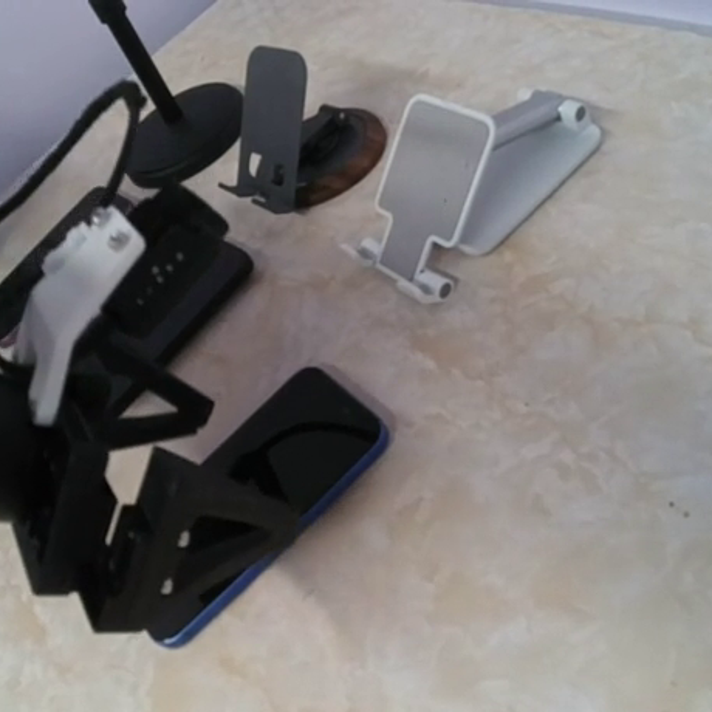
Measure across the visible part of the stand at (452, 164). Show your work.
Actual span: about 8.5 cm
Opposite edges: (404, 116), (515, 228)
Span in the image = sqrt((515 - 404)^2 + (228 - 116)^2) = 158 px
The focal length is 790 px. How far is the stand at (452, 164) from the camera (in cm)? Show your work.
Distance = focal length * actual span / span in the image = 790 * 8.5 / 158 = 42.5 cm
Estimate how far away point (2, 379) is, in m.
0.27
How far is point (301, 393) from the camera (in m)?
0.40
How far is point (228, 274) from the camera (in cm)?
47.5
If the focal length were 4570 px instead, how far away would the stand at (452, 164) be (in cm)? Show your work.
Distance = focal length * actual span / span in the image = 4570 * 8.5 / 158 = 245.9 cm
